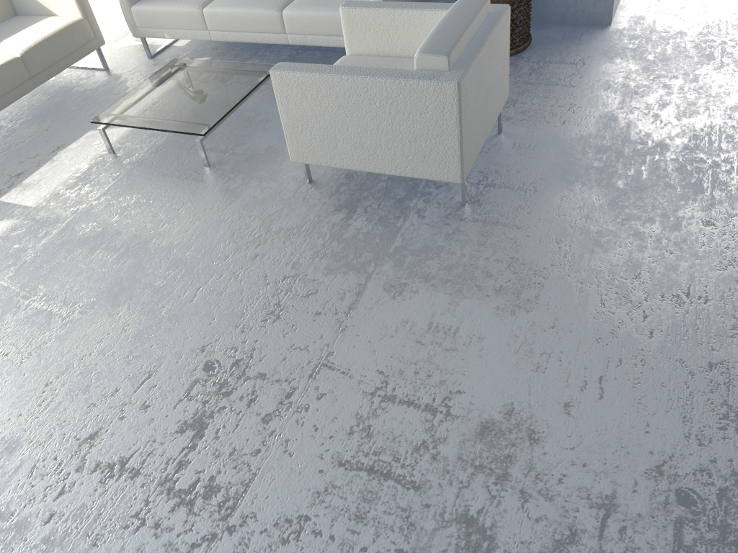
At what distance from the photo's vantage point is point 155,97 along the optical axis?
3.47 meters

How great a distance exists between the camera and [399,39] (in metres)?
2.98

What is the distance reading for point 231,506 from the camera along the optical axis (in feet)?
5.98

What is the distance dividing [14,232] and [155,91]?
3.54ft

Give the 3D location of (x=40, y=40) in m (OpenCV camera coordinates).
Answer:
(-1.98, -1.42, 3.85)

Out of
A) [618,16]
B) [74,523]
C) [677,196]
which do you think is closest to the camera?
[74,523]

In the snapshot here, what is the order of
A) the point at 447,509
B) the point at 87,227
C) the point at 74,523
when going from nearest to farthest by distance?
the point at 447,509 < the point at 74,523 < the point at 87,227

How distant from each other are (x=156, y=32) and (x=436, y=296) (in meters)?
3.00

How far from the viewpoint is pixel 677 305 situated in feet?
7.09

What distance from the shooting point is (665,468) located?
174 cm

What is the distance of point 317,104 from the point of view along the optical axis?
102 inches

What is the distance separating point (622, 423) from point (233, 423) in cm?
118

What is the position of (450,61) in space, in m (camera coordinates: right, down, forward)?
(0.30, -0.79, 2.35)

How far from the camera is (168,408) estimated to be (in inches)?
83.2

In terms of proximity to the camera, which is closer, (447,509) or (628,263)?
(447,509)

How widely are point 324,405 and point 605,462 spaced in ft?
2.78

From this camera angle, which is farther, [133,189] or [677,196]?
[133,189]

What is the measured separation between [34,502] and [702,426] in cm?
197

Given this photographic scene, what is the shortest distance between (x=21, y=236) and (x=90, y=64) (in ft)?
6.56

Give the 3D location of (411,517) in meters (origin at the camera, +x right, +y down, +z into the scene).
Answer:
(0.12, 0.65, 1.73)

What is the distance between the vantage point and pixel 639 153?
2844 mm

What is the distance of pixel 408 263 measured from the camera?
250 centimetres

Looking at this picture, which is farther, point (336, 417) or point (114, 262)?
point (114, 262)
